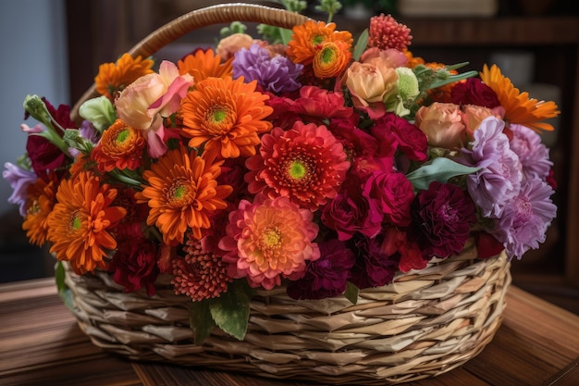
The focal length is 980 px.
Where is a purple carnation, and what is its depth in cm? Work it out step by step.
Location: (492, 168)
Opposite edges: (489, 117), (494, 217)
Apparent size = √((494 − 489)² + (217 − 117)²) = 100 px
Actual size ≈ 8.6 cm
Distance from the camera = focal length × actual size / apparent size = 980 × 8.6 / 100 = 84.3 cm
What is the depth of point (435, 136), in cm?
86.1
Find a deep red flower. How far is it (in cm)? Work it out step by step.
Location: (442, 219)
Opposite edges: (436, 255), (449, 183)
Apparent size = √((449 − 436)² + (255 − 183)²) = 73 px
Actual size ≈ 6.2 cm
Distance from the camera = focal length × actual size / apparent size = 980 × 6.2 / 73 = 83.2 cm
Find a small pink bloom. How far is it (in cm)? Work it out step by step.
Location: (269, 241)
Opposite edges: (223, 256), (317, 226)
Apparent size = √((317 − 223)² + (256 − 226)²) = 99 px
Actual size ≈ 8.1 cm
Distance from the camera = focal length × actual size / apparent size = 980 × 8.1 / 99 = 80.2 cm
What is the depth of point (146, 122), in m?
0.828
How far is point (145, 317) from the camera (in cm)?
90.6
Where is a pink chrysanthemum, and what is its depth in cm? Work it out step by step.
Location: (299, 165)
Opposite edges: (249, 168), (349, 162)
Apparent size = √((349 − 249)² + (168 − 162)²) = 100 px
Actual size ≈ 8.3 cm
Distance from the camera = focal length × actual size / apparent size = 980 × 8.3 / 100 = 81.3 cm
